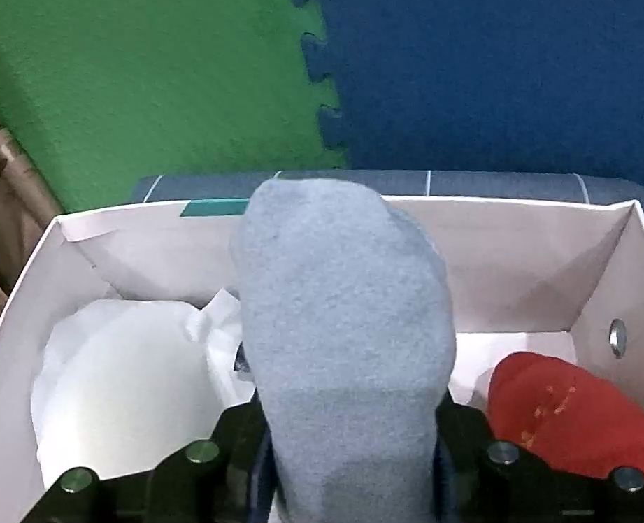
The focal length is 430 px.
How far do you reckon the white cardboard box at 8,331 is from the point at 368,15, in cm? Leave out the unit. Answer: 31.9
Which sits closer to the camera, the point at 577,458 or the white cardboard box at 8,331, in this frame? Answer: point at 577,458
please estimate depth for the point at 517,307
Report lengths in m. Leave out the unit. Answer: 0.212
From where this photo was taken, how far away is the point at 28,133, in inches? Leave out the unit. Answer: 20.6
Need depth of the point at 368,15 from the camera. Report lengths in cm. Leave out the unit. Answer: 29.1
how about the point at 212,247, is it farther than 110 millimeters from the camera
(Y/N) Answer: Y.
